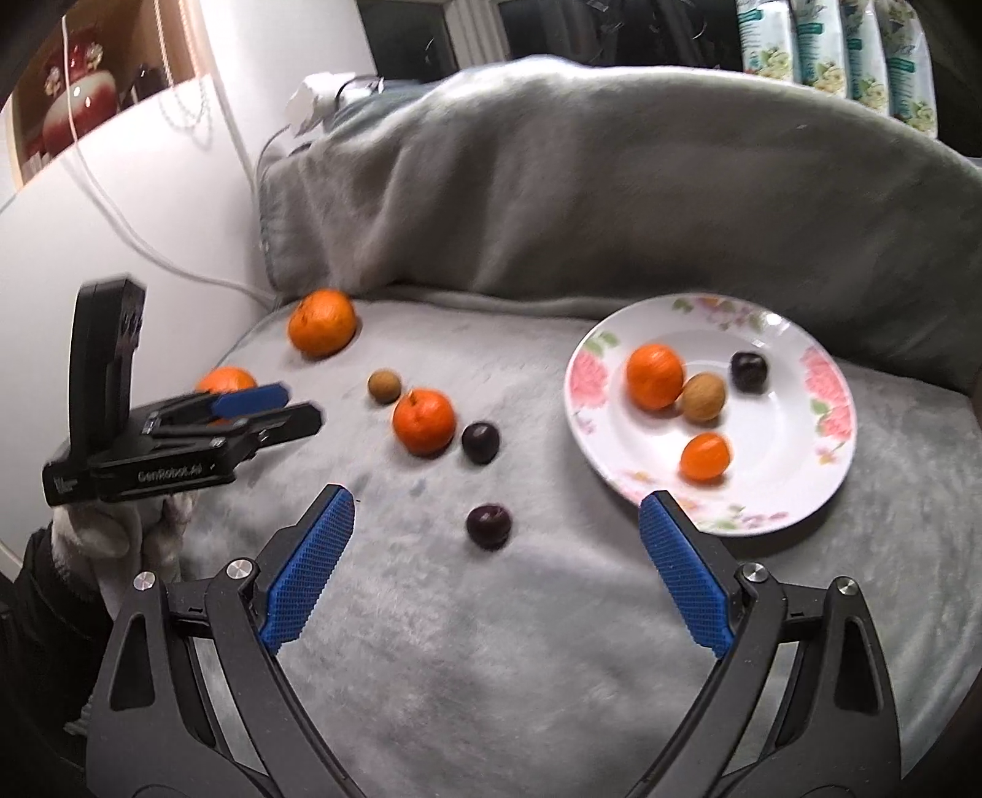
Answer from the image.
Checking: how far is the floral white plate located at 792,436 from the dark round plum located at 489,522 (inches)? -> 6.9 in
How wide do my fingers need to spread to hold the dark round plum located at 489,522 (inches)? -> 0.9 in
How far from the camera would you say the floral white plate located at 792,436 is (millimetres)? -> 164 mm
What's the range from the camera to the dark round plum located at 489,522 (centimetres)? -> 17.3 cm
